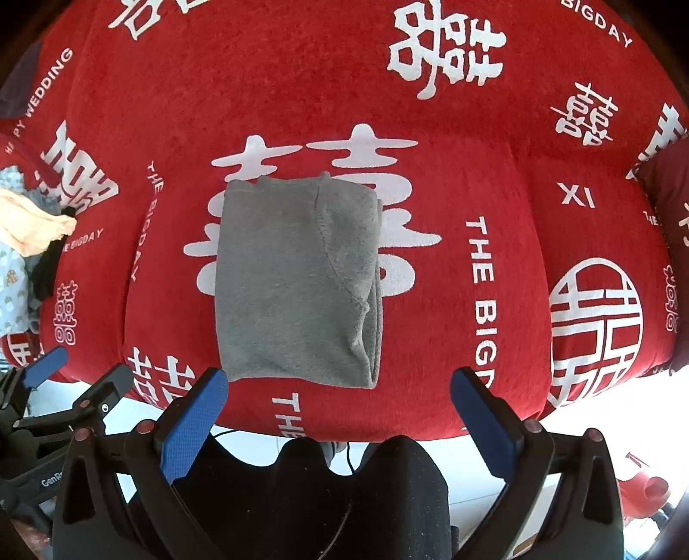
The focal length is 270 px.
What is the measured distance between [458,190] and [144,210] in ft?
2.069

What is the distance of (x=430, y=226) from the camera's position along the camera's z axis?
1.121 feet

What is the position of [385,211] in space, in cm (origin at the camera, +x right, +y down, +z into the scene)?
(6.6, -11.4, 35.3)

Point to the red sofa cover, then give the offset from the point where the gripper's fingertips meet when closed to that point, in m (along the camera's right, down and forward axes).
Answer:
(473, 129), offset (0.239, -0.327, 0.230)

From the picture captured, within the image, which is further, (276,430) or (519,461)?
(276,430)

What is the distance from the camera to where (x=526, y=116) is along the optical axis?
0.994 feet

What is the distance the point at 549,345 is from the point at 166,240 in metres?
0.666

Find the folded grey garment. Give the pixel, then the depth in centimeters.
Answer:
[296, 275], 29.4 centimeters

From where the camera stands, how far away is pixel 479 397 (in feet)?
0.278

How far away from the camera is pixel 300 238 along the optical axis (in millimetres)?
304

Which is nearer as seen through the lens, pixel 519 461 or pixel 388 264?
pixel 519 461

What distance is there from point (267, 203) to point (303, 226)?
0.240 ft

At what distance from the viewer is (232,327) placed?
0.294 meters

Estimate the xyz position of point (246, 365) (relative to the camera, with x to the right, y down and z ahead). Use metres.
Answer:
(-0.110, 0.086, 0.296)

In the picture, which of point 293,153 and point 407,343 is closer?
point 407,343

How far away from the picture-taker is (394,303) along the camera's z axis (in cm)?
32.5

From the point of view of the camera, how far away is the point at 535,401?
299 millimetres

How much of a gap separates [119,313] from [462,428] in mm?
652

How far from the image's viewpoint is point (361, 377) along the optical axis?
26.5 cm
